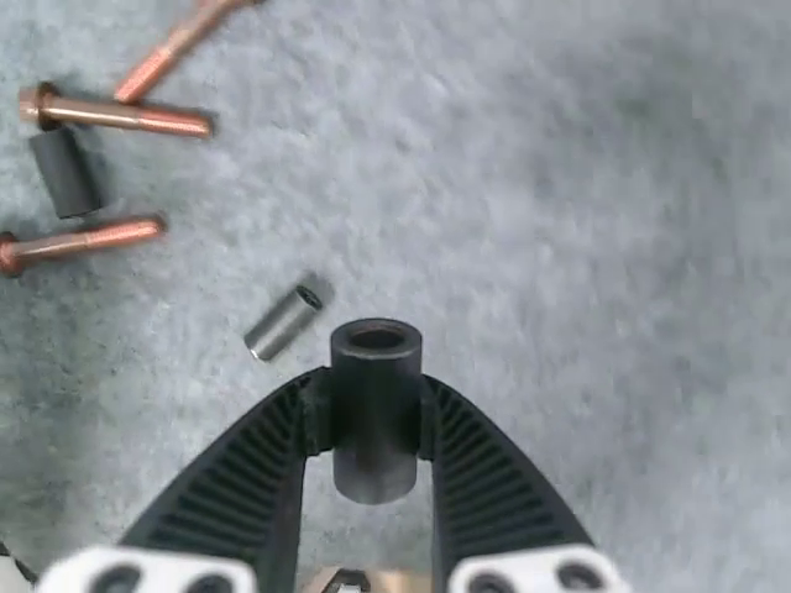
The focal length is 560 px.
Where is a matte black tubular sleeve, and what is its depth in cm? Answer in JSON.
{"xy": [62, 163], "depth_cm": 22.9}
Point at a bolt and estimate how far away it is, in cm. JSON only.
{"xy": [42, 105], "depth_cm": 22.5}
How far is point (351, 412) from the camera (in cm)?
11.2
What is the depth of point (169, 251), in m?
0.251
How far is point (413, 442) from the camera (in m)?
0.119
